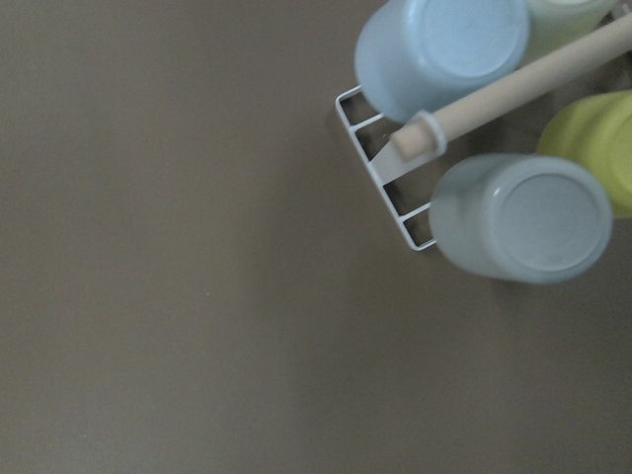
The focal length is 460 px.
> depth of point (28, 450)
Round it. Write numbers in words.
thirty-six centimetres
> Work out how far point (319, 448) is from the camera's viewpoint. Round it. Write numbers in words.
thirty-six centimetres
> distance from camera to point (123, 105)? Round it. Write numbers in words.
thirty-six centimetres
